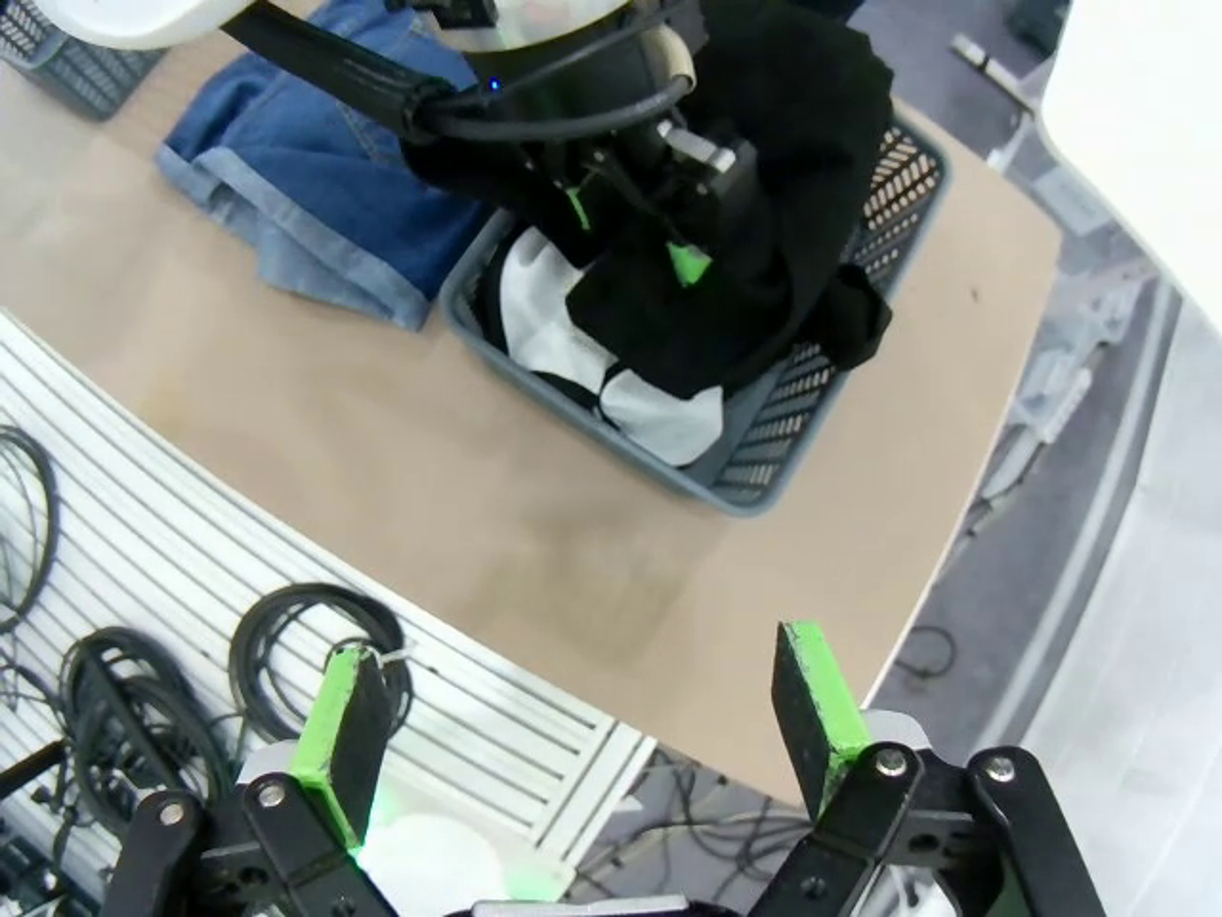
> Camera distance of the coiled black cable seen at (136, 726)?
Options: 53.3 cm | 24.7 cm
53.3 cm
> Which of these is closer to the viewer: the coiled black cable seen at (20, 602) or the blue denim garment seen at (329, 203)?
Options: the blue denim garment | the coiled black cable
the blue denim garment
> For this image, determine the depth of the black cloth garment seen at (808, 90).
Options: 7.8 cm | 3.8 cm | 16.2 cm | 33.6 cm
33.6 cm
